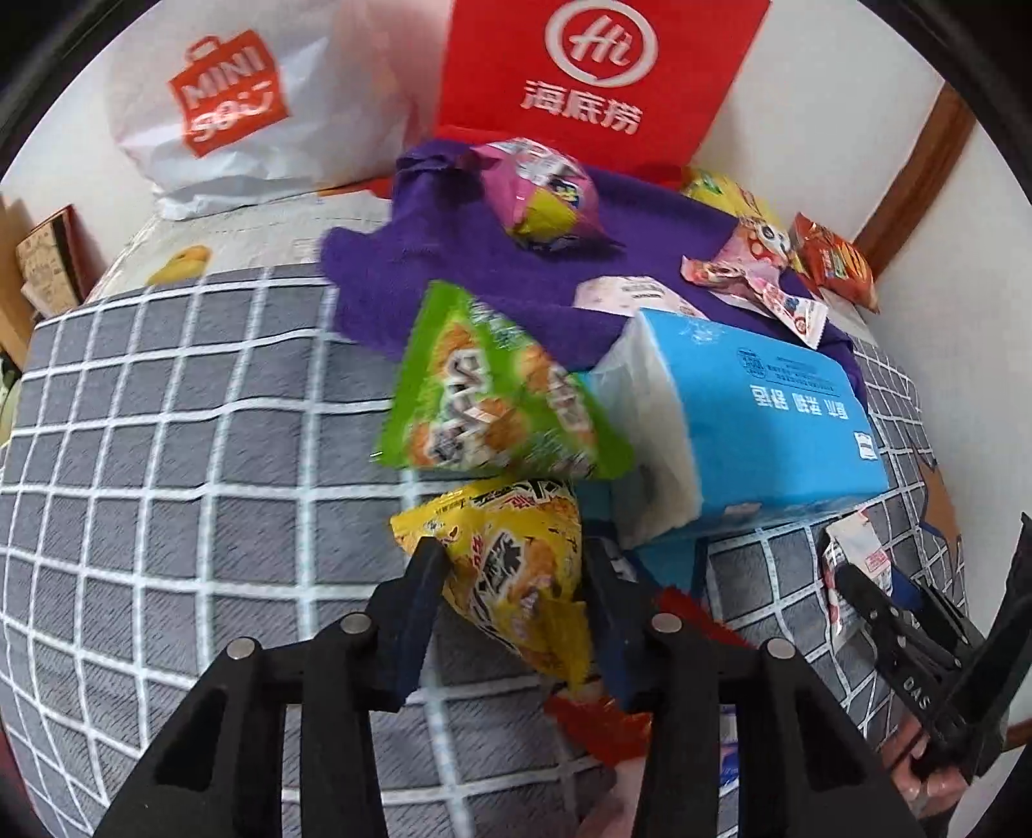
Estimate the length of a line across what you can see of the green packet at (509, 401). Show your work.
Actual size ≈ 8.2 cm
Opposite edges: (400, 369), (619, 434)
Size in the image = sqrt((619 - 400)^2 + (434 - 369)^2) = 228 px
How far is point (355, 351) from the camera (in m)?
0.173
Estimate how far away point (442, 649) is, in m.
0.125
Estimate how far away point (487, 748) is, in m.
0.109
